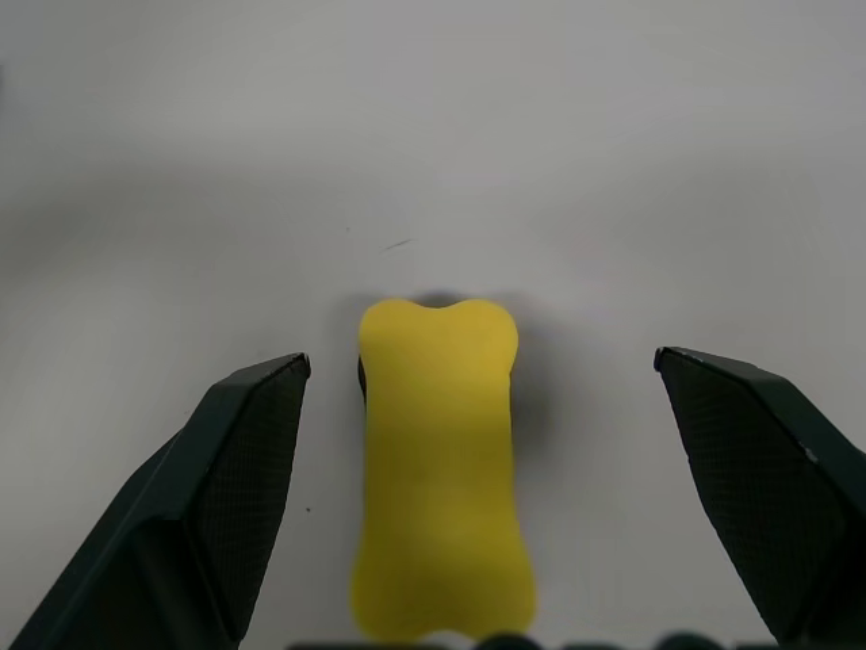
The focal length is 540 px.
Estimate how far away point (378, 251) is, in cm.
14.8
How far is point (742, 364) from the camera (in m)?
0.086
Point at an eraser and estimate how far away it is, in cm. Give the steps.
Location: (440, 462)
Opposite edges: (364, 470), (513, 470)
Apparent size = 513 − 364 = 149 px
Physical size ≈ 3.2 cm
Depth = focal length × physical size / apparent size = 540 × 3.2 / 149 = 11.6 cm
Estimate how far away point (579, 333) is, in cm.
14.0
